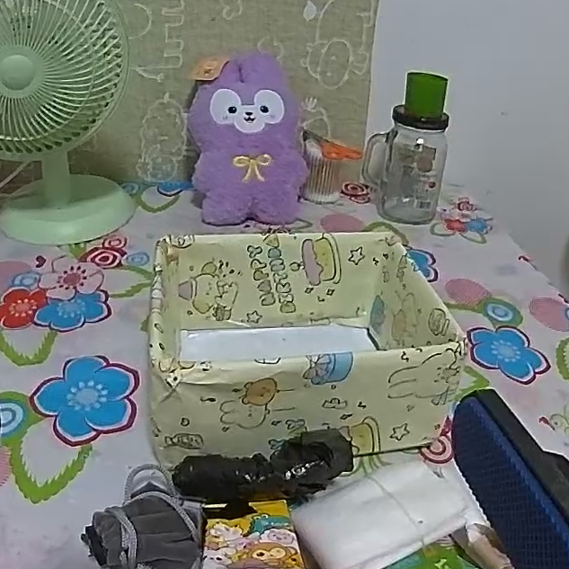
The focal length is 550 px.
**Question:** Camera-wise, the pale yellow patterned box at <390, 396> or the purple plush at <251, 170>, which is closer?
**Answer:** pale yellow patterned box

**Question:** Edge to edge, how wide is the purple plush at <251, 170>, in meters?
**Answer:** 0.127

**Question:** How far into the scene is the white cloth at <365, 522>, counting from the camera, in meters?
**Answer:** 0.270

**Question:** So how far away from us is the green fan at <21, 44> in this picture, in meters?
**Answer:** 0.481

